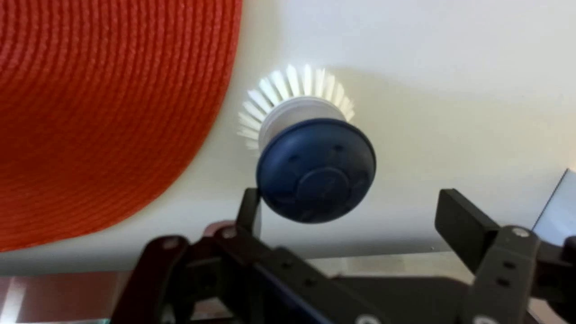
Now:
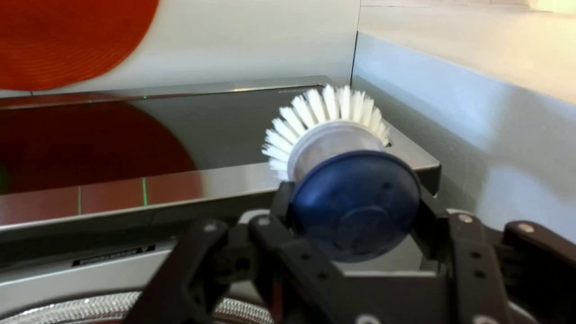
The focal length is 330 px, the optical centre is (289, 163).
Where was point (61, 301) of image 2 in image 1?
out of view
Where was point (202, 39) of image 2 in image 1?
hidden
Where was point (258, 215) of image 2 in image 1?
on the gripper
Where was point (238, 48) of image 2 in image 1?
hidden
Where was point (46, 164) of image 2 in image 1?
out of view
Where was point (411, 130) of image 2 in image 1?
out of view
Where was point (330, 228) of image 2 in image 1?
moved
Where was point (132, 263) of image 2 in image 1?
out of view
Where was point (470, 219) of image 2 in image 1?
on the gripper
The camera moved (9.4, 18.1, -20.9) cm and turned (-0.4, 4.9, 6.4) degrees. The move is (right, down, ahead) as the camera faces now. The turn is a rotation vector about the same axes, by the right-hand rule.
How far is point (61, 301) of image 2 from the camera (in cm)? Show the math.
Same point in image 1: out of view, so can't triangulate
Depth ≈ 22.8 cm
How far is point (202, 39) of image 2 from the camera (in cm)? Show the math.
Same point in image 1: hidden, so can't triangulate
Depth ≈ 44.6 cm
